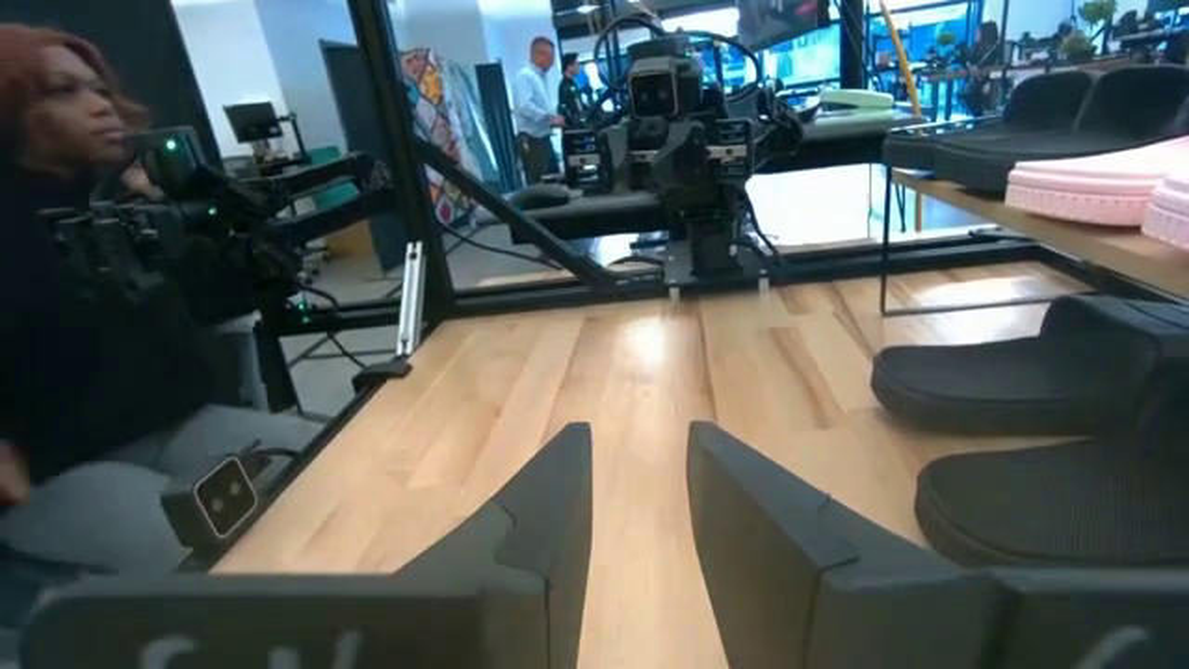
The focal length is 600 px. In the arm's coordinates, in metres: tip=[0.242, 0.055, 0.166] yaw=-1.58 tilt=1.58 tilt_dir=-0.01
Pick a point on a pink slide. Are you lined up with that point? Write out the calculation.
Pink slide: pixel (1091, 188)
Spot straight below the gripper: below the picture
Offset right in the picture ≈ 0.238 m
Offset up in the picture ≈ 0.204 m
Picture right, in the arm's axes = (cos(yaw), sin(yaw)) = (cos(-1.58), sin(-1.58)) = (-0.009, -1.000)
Picture up, in the arm's axes = (-sin(yaw), cos(yaw)) = (1.000, -0.009)
Move = offset right * picture right + offset up * picture up = 0.238 * (-0.009, -1.000) + 0.204 * (1.000, -0.009) = (0.202, -0.240) m
New position = tip + move = (0.242, 0.055) + (0.202, -0.240) = (0.444, -0.185) m
Length of the move = sqrt(0.202^2 + (-0.240)^2) = 0.314 m
Lined up (within 0.02 m)? 0.314 >= 0.02, so no
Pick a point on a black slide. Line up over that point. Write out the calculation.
Black slide: pixel (1054, 381)
Spot straight below the gripper: below the picture
Offset right in the picture ≈ 0.271 m
Offset up in the picture ≈ 0.260 m
Picture right, in the arm's axes = (cos(yaw), sin(yaw)) = (cos(-1.58), sin(-1.58)) = (-0.009, -1.000)
Picture up, in the arm's axes = (-sin(yaw), cos(yaw)) = (1.000, -0.009)
Move = offset right * picture right + offset up * picture up = 0.271 * (-0.009, -1.000) + 0.260 * (1.000, -0.009) = (0.258, -0.273) m
New position = tip + move = (0.242, 0.055) + (0.258, -0.273) = (0.500, -0.218) m
Length of the move = sqrt(0.258^2 + (-0.273)^2) = 0.376 m
Lined up before the move (within 0.02 m)? 0.376 >= 0.02, so no
